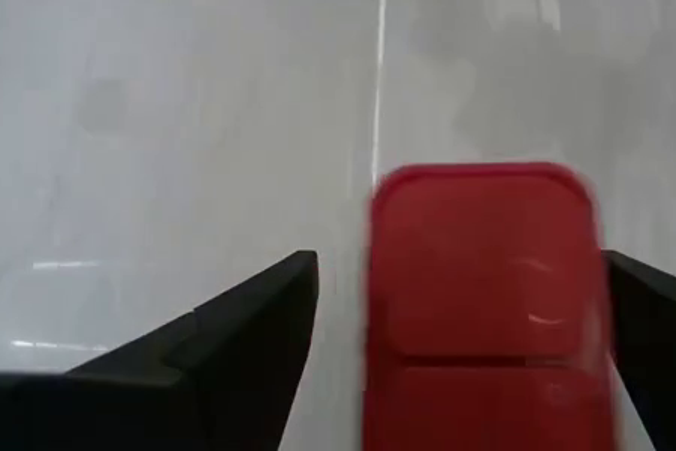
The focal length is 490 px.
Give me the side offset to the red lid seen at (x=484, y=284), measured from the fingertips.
Approximately 0.3 centimetres to the right.
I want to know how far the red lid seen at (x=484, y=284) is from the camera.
It's 8.7 centimetres away.
